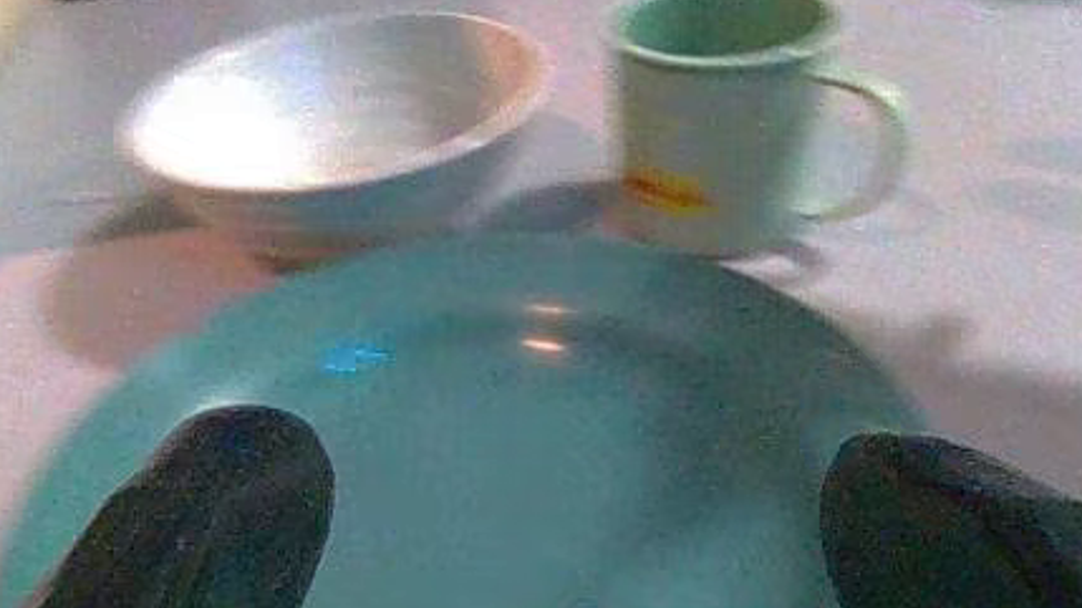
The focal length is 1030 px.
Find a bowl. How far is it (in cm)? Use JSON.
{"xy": [321, 140], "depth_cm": 43.3}
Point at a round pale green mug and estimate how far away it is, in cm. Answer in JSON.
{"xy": [725, 66], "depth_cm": 32.5}
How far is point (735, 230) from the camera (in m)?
0.367
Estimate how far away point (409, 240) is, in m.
0.359
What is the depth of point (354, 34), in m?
0.434
